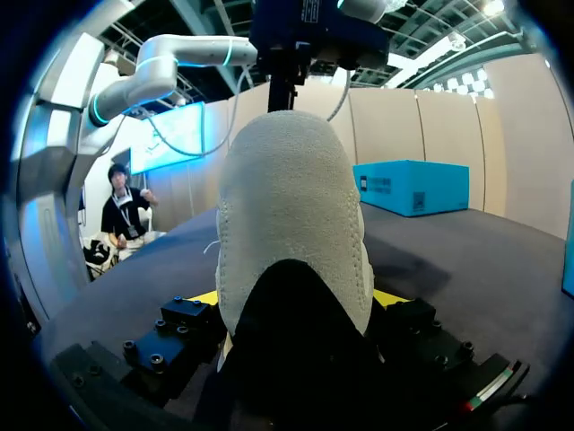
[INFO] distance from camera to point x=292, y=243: 7cm
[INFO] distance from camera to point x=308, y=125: 8cm
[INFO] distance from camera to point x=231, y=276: 7cm
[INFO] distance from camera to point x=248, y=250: 7cm
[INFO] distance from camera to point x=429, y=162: 38cm
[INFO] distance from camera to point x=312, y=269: 7cm
